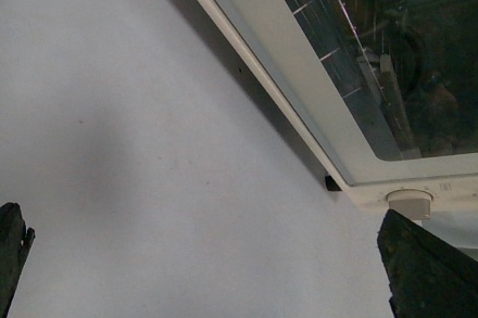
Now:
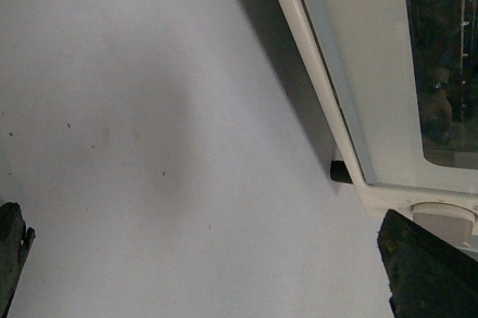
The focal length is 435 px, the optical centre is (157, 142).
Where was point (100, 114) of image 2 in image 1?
[174, 156]
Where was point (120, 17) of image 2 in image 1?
[174, 107]
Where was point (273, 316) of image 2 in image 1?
[300, 288]
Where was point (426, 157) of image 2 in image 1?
[380, 158]
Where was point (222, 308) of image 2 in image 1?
[260, 274]
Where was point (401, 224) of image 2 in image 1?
on the gripper
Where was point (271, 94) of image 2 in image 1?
[266, 134]
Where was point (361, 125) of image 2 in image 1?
[328, 144]
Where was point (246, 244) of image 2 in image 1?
[268, 233]
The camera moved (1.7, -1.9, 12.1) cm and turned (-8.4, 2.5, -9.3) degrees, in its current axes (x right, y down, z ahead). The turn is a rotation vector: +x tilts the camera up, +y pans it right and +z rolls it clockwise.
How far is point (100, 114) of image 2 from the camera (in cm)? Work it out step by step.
Match in image 1: (174, 156)
Lens distortion: small
Corrected for the turn = (174, 156) rotated by (8.4, -2.5, 9.3) degrees = (158, 93)
Shift in x = 158 - 100 = 58 px
Pixels from centre = 158 - 157 = 1 px
Depth = (focal length * move right - pixels from centre * move ahead) / shift = (435 * 1.7 - 1 * 12.1) / 58 = (739.5 - 12.1) / 58 = 727.4 / 58 = 12.5 cm
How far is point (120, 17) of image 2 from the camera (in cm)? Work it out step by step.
Match in image 1: (174, 107)
Lens distortion: small
Corrected for the turn = (174, 107) rotated by (8.4, -2.5, 9.3) degrees = (166, 44)
Shift in x = 166 - 120 = 46 px
Pixels from centre = 166 - 157 = 9 px
Depth = (focal length * move right - pixels from centre * move ahead) / shift = (435 * 1.7 - 9 * 12.1) / 46 = (739.5 - 108.9) / 46 = 630.6 / 46 = 13.7 cm
